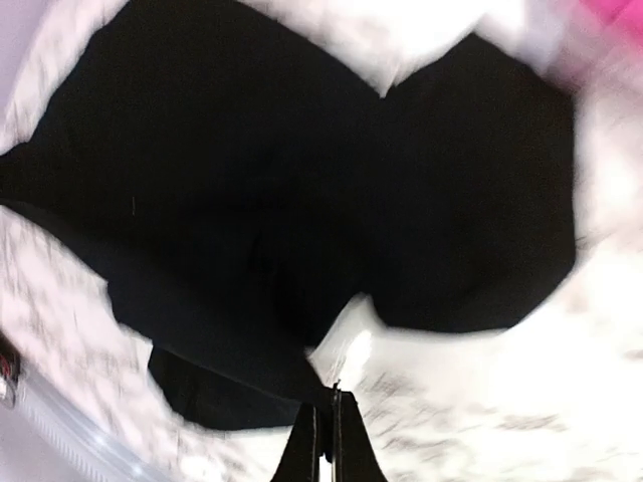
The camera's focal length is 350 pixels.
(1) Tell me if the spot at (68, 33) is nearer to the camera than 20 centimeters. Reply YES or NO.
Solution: NO
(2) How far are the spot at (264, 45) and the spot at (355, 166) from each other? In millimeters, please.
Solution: 163 millimeters
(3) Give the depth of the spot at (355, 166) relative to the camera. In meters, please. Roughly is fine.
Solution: 0.28 meters
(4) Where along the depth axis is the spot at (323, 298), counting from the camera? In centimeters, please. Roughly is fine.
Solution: 28 centimeters
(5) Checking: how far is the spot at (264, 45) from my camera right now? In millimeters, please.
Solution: 312 millimeters
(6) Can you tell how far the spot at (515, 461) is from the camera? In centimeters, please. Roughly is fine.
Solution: 22 centimeters
